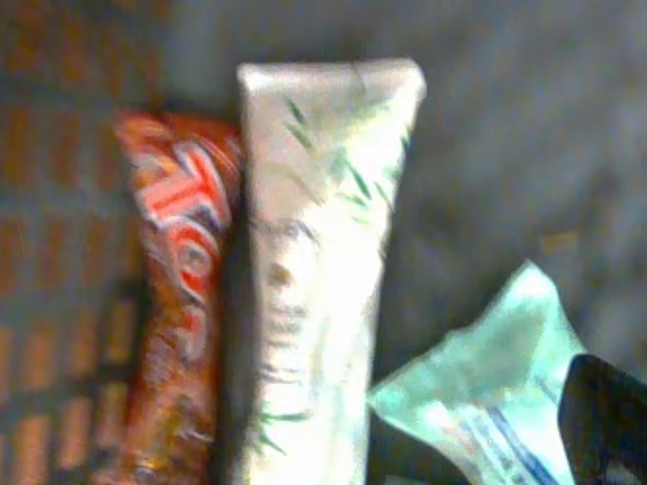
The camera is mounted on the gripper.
Q: If a laser dot intended for the green packet seen at (468, 400) fell on the tube seen at (330, 111), would the dot be off to the right or left of where it should be?
A: Left.
Q: Trimming the picture strip by strip from its bottom, does the green packet seen at (468, 400) survive longer than the tube seen at (330, 111)?
A: No.
Q: If the robot grabbed the green packet seen at (468, 400) when it meant to grab the tube seen at (330, 111), did it err to the left or right?
A: Right.
Q: Starting a slow upward pan at the bottom of the picture, which would a viewer see before the other: the green packet seen at (468, 400) or the tube seen at (330, 111)?
A: The green packet.
